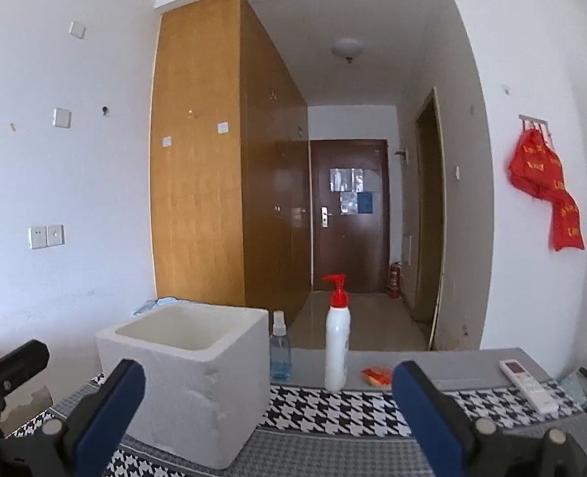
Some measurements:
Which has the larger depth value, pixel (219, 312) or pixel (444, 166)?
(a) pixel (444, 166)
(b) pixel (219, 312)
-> (a)
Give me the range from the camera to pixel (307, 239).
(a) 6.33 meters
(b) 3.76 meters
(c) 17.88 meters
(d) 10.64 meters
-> (b)
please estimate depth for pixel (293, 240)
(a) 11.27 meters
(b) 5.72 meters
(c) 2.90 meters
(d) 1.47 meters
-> (c)
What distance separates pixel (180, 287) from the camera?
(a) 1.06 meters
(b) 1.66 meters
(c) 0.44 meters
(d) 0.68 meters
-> (b)
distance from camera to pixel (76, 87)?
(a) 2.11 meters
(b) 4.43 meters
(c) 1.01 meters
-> (c)
